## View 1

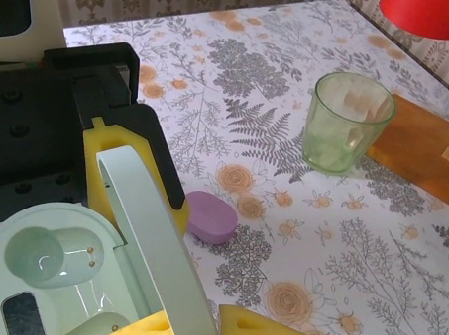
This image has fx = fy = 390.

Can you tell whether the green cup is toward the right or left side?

Right.

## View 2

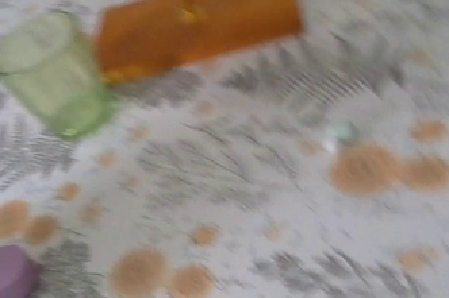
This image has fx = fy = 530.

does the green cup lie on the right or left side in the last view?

Left.

